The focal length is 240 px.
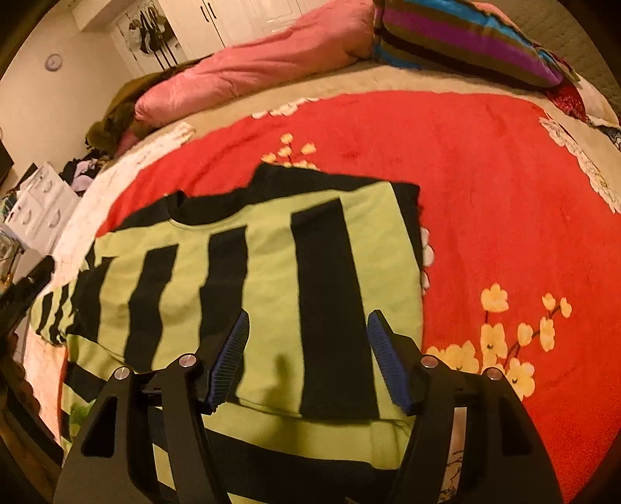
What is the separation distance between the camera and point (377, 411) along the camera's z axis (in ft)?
0.323

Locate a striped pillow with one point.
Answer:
(466, 39)

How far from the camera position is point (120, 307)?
0.593 feet

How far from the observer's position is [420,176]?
0.198m

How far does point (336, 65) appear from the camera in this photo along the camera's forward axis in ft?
1.615

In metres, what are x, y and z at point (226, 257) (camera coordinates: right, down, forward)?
(-0.072, 0.002, 0.200)

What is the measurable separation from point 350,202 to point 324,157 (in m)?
0.088

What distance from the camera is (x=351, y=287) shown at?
0.152m

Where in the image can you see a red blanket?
[484, 202]

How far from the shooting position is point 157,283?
0.197 metres

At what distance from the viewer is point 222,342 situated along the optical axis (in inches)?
3.39

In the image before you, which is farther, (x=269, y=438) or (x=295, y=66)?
(x=295, y=66)

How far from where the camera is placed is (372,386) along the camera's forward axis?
0.109m

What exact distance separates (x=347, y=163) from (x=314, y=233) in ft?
0.323

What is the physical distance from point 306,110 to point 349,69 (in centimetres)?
35.9

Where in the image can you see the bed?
(392, 81)

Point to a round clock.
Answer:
(54,61)

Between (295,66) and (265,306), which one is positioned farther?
(295,66)

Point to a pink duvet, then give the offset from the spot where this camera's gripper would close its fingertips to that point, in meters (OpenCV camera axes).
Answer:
(271,65), offset (-0.097, -0.528, 0.338)

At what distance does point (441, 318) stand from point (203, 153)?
380 millimetres

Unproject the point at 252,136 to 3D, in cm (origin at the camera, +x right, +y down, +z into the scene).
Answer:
(-8.3, -17.6, 31.6)

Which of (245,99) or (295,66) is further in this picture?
(245,99)
